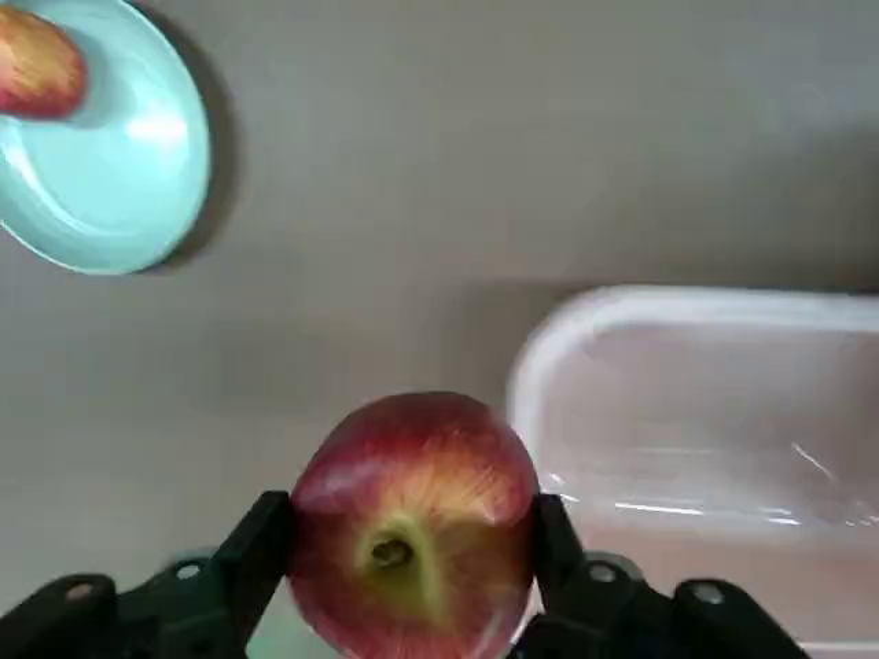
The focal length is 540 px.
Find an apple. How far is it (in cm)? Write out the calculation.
Location: (409, 569)
Edge pixels: (297, 520), (530, 532)
Span in the image = sqrt((530 - 297)^2 + (532 - 520)^2) = 233 px
Actual span: about 6.1 cm
Distance from the camera = focal length * actual span / span in the image = 540 * 6.1 / 233 = 14.1 cm
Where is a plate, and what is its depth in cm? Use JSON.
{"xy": [102, 186], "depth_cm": 40.8}
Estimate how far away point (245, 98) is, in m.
0.39
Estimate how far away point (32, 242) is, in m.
0.41
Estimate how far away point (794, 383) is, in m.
0.39
